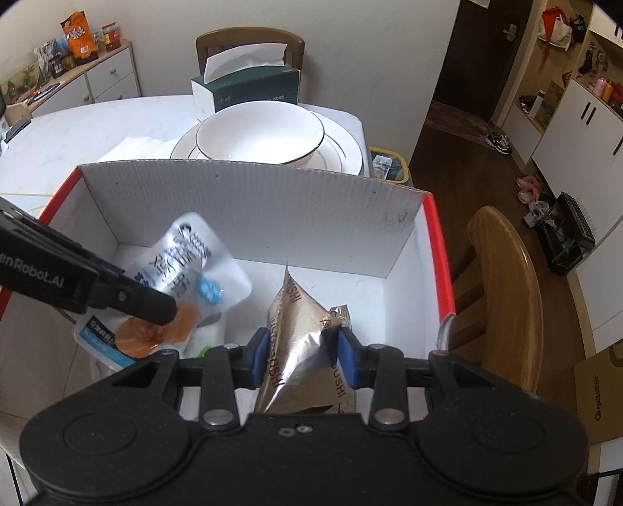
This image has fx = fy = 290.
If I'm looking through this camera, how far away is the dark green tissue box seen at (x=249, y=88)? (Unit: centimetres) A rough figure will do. 35 centimetres.
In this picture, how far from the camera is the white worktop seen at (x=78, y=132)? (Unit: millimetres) 404 millimetres.
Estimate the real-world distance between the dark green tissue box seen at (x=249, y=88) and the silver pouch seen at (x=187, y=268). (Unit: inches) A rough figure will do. 12 inches.
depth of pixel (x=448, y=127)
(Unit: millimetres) 1986 millimetres.
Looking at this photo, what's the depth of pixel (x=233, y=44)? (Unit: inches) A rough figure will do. 32 inches.
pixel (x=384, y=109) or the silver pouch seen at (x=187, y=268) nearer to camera The silver pouch seen at (x=187, y=268).
